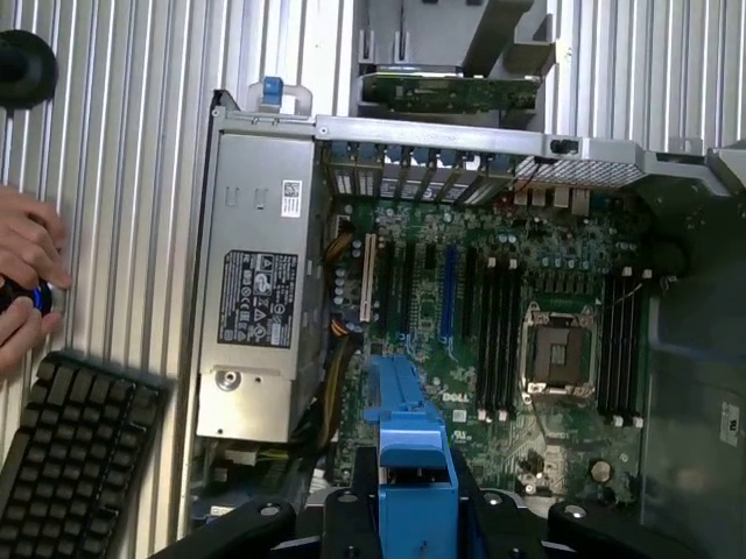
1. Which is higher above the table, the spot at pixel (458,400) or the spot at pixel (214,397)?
spot at pixel (214,397)
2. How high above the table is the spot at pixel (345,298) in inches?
1.0
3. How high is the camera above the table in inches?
19.0
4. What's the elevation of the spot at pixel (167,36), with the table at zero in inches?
0.0
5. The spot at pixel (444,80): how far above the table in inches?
3.1
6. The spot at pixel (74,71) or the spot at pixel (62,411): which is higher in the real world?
spot at pixel (62,411)
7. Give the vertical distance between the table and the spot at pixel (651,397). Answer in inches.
1.0
